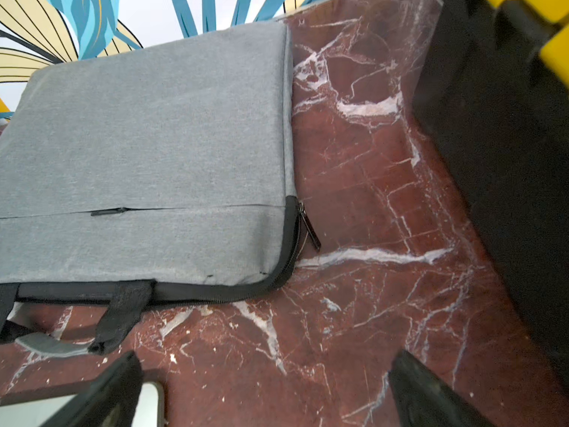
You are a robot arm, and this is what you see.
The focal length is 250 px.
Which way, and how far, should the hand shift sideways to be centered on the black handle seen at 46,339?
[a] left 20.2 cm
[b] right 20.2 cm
[a]
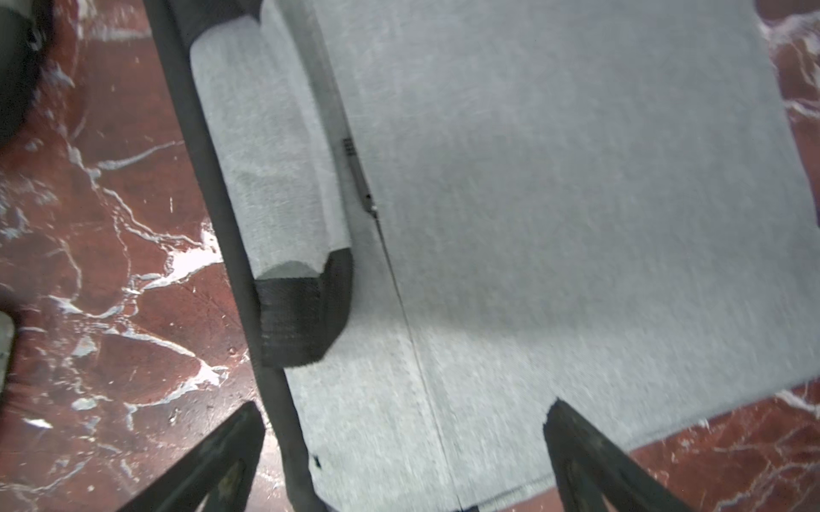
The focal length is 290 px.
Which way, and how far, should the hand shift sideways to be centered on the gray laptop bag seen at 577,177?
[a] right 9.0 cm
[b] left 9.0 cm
[a]
